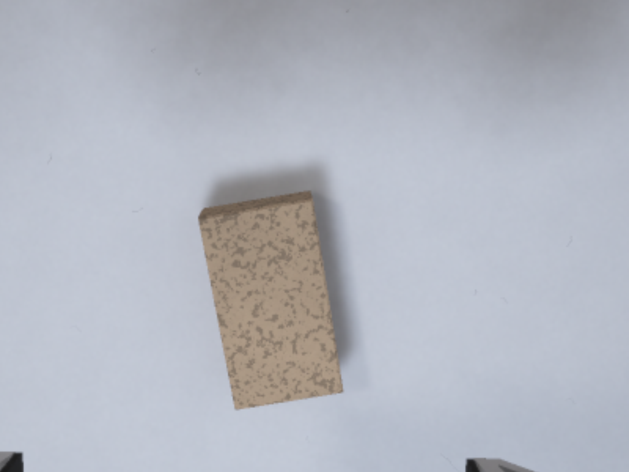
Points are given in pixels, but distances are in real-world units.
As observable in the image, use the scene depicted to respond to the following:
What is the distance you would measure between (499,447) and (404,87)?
13.8 centimetres

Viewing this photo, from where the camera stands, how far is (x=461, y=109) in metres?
0.271

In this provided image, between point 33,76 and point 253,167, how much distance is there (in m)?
0.079

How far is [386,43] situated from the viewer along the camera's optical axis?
26.5 centimetres

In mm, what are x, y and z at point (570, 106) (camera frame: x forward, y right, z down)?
(272, 87, -44)

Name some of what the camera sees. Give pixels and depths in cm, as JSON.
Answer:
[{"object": "box", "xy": [271, 299], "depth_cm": 25.9}]

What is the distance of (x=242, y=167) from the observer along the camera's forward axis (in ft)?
0.889

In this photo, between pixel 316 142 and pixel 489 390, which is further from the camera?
pixel 489 390

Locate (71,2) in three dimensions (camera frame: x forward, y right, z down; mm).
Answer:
(258, -79, -76)

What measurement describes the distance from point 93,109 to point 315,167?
0.253ft

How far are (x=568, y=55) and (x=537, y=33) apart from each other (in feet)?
0.043

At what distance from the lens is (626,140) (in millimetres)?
276

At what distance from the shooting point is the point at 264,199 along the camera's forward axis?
0.270 m

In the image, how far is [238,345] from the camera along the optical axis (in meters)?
0.262

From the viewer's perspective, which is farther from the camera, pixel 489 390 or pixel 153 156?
pixel 489 390

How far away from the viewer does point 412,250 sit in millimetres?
280

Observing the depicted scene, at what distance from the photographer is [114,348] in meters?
0.281
